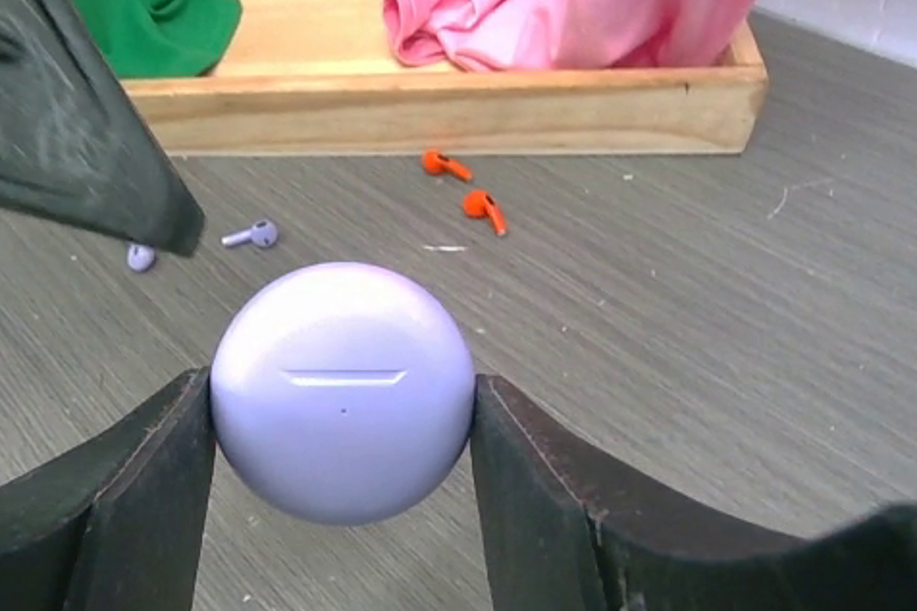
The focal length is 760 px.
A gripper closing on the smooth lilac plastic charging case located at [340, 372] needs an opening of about 0.047 m.
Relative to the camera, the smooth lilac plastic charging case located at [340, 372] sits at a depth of 0.129 m.
